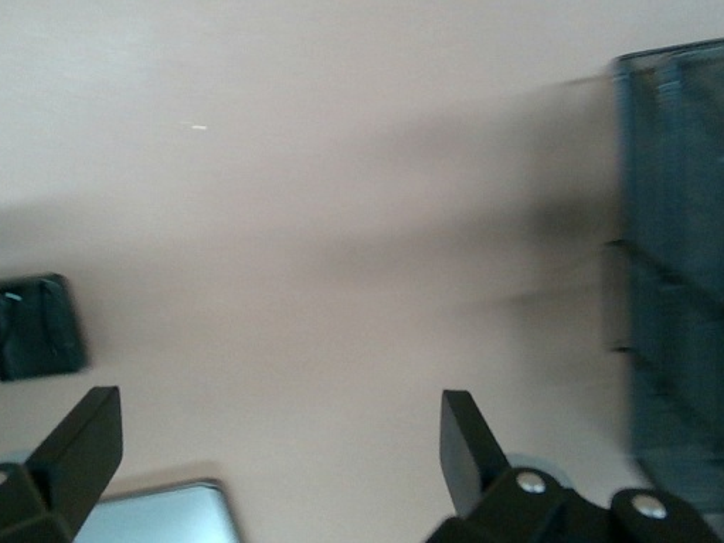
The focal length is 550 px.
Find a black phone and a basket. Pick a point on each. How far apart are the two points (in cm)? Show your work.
Black phone: at (31, 325), depth ~ 43.4 cm
Basket: at (702, 288), depth ~ 31.7 cm
Difference across the image ~ 45.6 cm
Depth difference = 43.4 - 31.7 = 11.7 cm
Total distance = sqrt(difference across the image**2 + depth difference**2) = sqrt(45.6**2 + 11.7**2) = 47.1 cm
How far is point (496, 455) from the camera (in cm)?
11.7
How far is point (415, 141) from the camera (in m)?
0.40
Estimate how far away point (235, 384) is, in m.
0.45
